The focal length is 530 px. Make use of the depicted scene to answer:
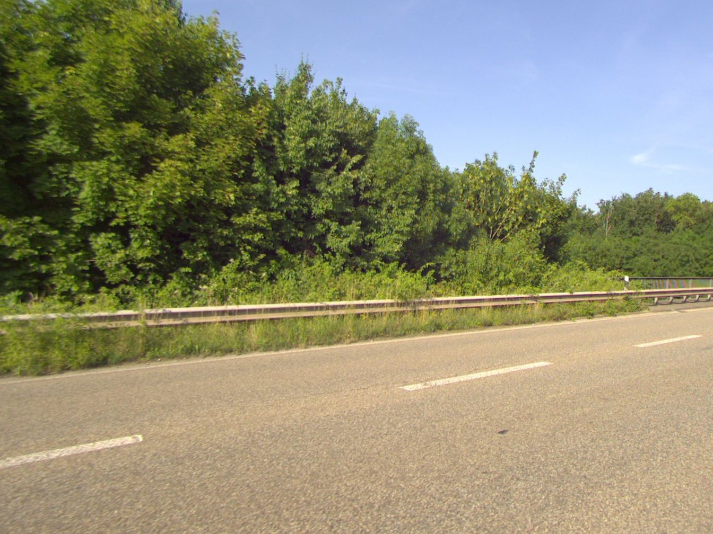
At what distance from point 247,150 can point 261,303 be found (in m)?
4.04

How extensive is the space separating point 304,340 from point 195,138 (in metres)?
5.65

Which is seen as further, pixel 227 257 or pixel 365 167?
pixel 365 167

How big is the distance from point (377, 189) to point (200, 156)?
5012 millimetres

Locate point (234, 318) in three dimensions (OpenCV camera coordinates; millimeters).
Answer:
(-2216, 899, 9953)

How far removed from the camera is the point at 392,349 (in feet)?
30.9

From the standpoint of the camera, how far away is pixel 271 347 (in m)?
9.55

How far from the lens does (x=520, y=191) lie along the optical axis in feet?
64.3

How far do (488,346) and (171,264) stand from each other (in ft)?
24.9

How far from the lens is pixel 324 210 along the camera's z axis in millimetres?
13749

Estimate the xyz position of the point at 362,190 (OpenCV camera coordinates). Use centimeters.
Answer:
(18, -211, 1522)

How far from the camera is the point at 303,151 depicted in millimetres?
14843

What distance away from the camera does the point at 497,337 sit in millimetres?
10913

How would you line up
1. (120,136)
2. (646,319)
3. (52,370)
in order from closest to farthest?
(52,370) < (120,136) < (646,319)

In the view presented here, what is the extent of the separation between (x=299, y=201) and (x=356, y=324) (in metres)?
4.92

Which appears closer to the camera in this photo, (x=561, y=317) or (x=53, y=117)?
(x=53, y=117)

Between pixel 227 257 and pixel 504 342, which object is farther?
pixel 227 257

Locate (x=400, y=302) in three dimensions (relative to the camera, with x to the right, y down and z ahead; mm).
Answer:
(1043, 790, 12264)

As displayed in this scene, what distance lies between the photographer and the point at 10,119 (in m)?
11.5

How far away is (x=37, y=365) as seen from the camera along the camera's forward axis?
7689mm

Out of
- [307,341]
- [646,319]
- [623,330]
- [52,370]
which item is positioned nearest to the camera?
[52,370]

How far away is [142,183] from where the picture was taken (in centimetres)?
1073

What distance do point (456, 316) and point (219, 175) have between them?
20.8 feet
